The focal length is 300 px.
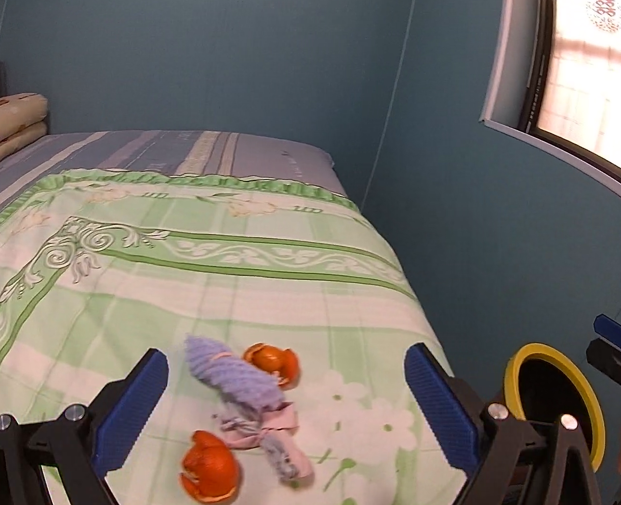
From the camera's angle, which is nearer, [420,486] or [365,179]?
[420,486]

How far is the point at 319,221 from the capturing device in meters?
0.613

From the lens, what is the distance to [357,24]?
1216 mm

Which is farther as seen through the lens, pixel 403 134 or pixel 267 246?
pixel 403 134

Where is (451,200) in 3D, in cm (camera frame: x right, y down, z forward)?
(50.2, -18.7, 95.9)

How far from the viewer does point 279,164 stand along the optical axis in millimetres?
1080

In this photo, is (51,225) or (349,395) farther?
(51,225)

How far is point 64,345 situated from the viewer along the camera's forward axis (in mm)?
259

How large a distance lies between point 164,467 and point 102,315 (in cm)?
22.2

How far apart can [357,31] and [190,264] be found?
4.950ft

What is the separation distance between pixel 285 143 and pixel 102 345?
1343 mm

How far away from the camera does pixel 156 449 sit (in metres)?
0.204

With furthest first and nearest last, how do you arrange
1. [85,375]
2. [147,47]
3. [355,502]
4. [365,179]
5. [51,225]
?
[365,179] → [147,47] → [51,225] → [85,375] → [355,502]

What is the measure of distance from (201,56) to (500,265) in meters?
1.601

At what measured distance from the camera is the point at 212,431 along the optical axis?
23.8 centimetres

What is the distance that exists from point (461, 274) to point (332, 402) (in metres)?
0.750

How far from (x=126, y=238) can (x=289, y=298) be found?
31.7 centimetres

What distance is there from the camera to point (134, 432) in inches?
2.69

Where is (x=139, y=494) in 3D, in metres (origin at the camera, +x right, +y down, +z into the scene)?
(-0.142, 0.208, 0.158)

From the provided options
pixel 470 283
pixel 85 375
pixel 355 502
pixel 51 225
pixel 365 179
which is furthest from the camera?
pixel 365 179

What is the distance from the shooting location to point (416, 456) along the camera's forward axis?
0.237 metres

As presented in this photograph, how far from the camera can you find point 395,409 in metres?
0.286

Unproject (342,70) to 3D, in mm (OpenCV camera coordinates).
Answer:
(187, -972, 1363)
